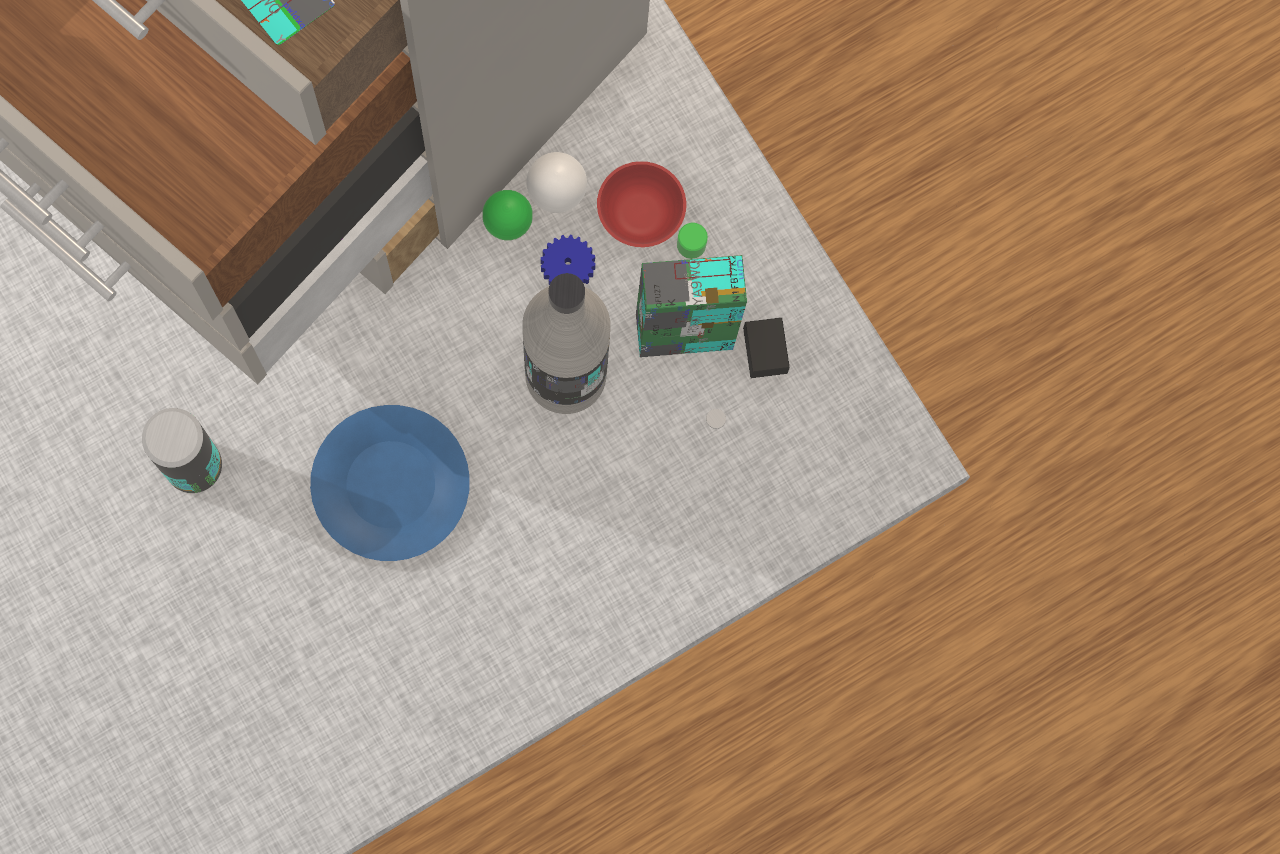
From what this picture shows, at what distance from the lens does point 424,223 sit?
225.9 centimetres

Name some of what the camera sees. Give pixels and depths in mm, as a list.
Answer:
- cylinder (692, 240): 2316 mm
- bottle (566, 345): 2100 mm

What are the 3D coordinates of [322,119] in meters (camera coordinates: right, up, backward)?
(-0.231, 0.223, -1.802)

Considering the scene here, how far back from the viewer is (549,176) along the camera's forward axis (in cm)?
229.7

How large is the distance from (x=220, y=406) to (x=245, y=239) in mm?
473

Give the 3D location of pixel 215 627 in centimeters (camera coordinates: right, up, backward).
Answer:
(-38.6, -18.2, -225.7)

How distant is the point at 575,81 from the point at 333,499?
444 mm

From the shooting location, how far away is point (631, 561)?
2.282 meters

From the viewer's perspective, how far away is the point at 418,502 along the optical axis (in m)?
2.283

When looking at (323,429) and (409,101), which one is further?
(323,429)

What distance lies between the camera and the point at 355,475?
228.6cm

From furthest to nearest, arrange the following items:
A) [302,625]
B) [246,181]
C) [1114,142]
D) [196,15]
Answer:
[1114,142] → [302,625] → [246,181] → [196,15]

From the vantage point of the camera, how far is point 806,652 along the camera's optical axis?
3089 mm

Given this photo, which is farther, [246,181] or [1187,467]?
[1187,467]

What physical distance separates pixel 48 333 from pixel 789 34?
50.38 inches

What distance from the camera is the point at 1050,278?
3.199 meters

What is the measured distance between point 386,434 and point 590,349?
0.270 metres

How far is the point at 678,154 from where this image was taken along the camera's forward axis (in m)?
2.364
